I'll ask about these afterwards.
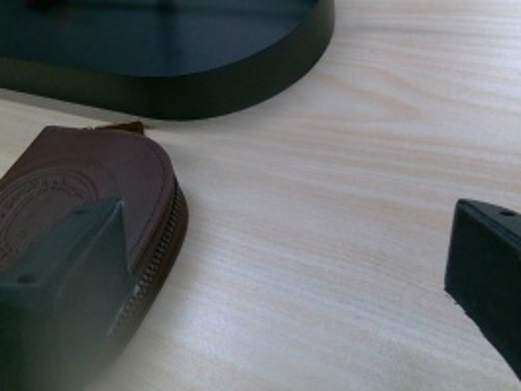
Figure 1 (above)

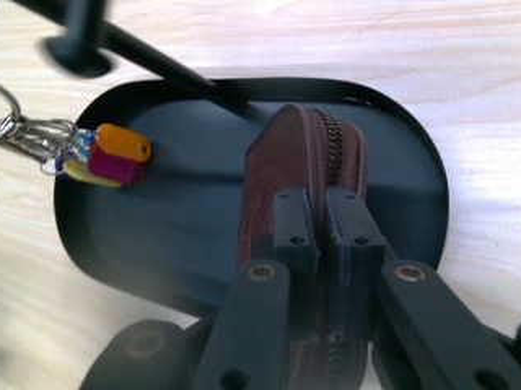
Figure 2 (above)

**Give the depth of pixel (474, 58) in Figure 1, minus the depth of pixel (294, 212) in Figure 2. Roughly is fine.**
12 centimetres.

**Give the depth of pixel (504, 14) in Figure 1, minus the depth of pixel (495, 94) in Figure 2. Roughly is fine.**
4 centimetres.

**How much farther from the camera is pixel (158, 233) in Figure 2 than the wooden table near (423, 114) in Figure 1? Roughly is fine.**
8 centimetres.

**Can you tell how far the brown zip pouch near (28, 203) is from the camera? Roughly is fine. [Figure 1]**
17 centimetres.

